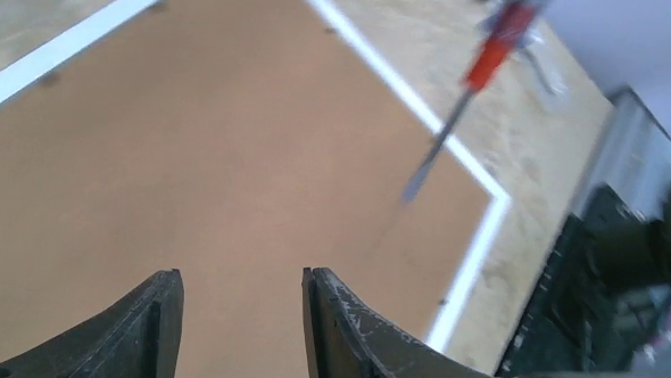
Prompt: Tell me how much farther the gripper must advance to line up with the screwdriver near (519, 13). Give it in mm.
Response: ~102 millimeters

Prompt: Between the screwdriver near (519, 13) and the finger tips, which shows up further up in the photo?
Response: The screwdriver near (519, 13)

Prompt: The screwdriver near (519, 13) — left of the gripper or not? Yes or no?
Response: No

